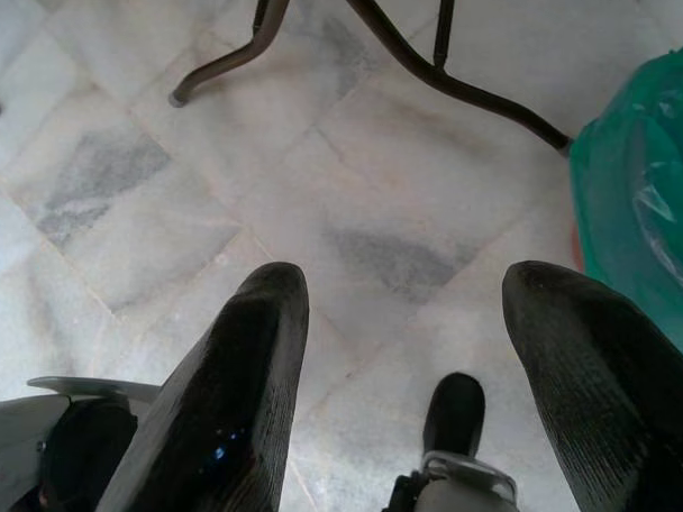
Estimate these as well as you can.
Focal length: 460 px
[request] Distance of the spot at pixel [238, 54] from the lens? Round it.
[reply] 62 cm.
[request] How far would I have to move to get from the spot at pixel [37, 18] to the spot at pixel [471, 368] in a straight line? Round it.
[reply] 104 cm.
[request] If you measured straight from the spot at pixel [47, 193] to the spot at pixel [78, 124] with a ruler, what would you get? Round it.
[reply] 14 cm.
